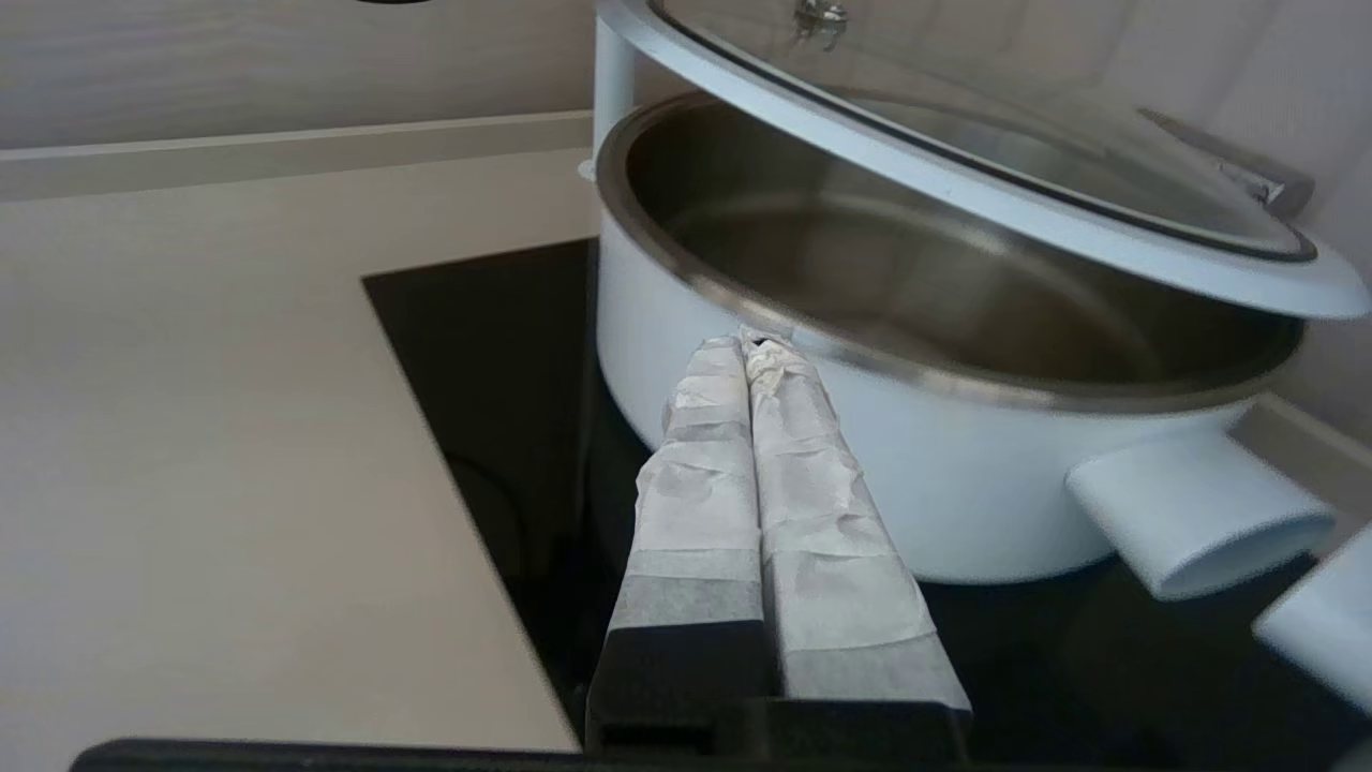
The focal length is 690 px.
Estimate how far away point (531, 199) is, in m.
0.533
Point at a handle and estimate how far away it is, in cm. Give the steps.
Position in the image: (1207, 518)
Edge pixels: (1173, 437), (1236, 583)
Span in pixels = sqrt((1236 - 1173)**2 + (583 - 437)**2) = 159 px
Physical span ~ 5.4 cm
Depth = focal length * physical span / span in pixels = 690 * 5.4 / 159 = 23.4 cm
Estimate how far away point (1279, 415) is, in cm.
38.6
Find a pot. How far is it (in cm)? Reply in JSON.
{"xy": [764, 248], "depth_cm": 47.1}
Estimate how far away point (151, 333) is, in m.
0.363
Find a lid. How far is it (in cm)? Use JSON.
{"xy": [1045, 159], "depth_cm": 39.5}
